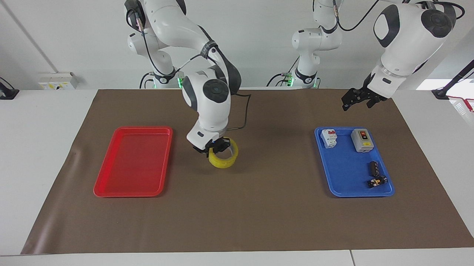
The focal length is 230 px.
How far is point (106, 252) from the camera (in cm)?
77.3
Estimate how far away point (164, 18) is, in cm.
66.9
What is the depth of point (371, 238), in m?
0.814
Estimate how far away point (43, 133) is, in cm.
104.9
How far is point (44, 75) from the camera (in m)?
1.844
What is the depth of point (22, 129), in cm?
106.3
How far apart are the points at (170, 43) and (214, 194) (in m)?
0.572
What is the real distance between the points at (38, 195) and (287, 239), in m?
0.958
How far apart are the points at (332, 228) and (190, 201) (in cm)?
53.6
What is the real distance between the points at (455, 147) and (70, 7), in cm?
228.4
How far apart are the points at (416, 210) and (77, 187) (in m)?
1.329
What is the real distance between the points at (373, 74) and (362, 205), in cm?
52.9
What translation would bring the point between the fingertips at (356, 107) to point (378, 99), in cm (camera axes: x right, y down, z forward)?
4.0, -1.9, -6.2
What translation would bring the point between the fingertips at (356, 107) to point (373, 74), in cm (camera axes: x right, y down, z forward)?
-4.8, -6.8, -18.0
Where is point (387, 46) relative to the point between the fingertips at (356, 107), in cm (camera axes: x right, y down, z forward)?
-2.8, -13.4, -20.9
